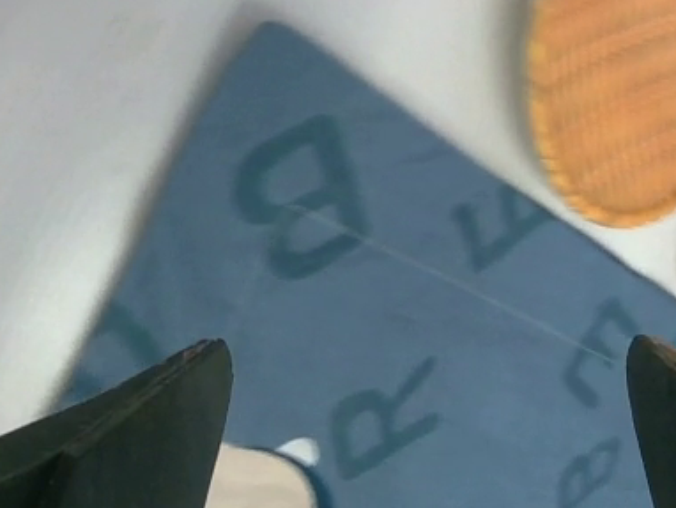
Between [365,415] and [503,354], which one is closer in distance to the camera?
[365,415]

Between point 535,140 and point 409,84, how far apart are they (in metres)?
0.076

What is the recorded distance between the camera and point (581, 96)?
0.303 m

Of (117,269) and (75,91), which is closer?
(75,91)

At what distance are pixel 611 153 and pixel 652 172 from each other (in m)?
0.033

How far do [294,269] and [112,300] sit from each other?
0.066 m

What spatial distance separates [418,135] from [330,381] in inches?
4.28

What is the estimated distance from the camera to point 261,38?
0.233 meters

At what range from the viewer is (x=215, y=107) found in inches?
9.19

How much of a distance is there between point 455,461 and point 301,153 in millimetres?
188

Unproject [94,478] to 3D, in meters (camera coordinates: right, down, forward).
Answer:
(-0.032, 0.030, 0.094)

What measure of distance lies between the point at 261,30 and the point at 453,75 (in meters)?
0.084

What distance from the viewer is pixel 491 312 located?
0.327 metres

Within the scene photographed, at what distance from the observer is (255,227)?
0.835 ft

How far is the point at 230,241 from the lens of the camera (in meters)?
0.252

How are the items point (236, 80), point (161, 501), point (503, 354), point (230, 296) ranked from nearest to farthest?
1. point (161, 501)
2. point (236, 80)
3. point (230, 296)
4. point (503, 354)

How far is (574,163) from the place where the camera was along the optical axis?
0.309m

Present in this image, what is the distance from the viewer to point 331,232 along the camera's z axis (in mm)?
270

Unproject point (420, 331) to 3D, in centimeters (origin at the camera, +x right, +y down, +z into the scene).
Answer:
(3.7, 3.5, 30.9)

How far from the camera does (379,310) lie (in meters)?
0.294

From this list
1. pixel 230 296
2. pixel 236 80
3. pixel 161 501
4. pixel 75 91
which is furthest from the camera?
pixel 230 296

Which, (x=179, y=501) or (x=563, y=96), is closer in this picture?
(x=179, y=501)

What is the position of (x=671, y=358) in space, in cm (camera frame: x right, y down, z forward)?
(6.0, 1.9, 11.8)
